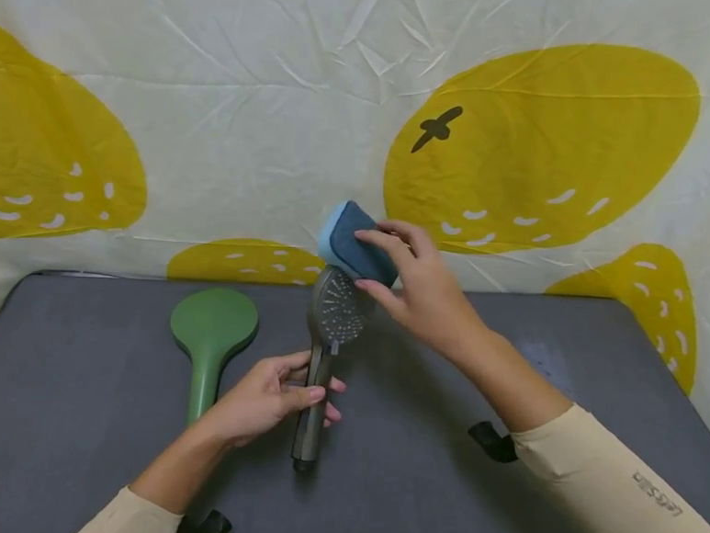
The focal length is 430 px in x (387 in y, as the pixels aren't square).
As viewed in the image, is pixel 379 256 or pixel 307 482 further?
pixel 307 482

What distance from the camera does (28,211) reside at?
538mm

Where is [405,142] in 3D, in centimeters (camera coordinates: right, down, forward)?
(5.4, -15.1, 48.0)

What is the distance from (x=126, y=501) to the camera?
0.359 metres

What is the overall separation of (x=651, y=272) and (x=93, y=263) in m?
0.860

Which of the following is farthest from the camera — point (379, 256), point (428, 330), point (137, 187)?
point (137, 187)

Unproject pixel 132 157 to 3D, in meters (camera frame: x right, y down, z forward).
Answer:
(-0.261, -0.143, 0.468)

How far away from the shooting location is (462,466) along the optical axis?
22.18 inches

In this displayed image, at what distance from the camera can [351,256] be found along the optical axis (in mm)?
434

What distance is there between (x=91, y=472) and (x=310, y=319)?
1.125 feet

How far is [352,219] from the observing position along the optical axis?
0.442 meters

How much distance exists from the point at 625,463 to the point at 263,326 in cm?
67.9

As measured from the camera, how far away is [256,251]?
2.056 feet

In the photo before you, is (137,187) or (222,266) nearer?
(137,187)

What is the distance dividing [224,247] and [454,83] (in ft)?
1.249

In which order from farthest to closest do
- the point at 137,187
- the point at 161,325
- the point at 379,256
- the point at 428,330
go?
the point at 161,325, the point at 137,187, the point at 379,256, the point at 428,330

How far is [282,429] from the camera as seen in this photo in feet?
1.738

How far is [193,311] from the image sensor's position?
0.611m

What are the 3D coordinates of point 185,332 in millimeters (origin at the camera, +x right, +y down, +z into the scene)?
(-239, 105, 585)

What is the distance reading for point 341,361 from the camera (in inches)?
23.86

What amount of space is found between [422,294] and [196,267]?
39.6 cm

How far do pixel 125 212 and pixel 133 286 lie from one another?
0.178 metres
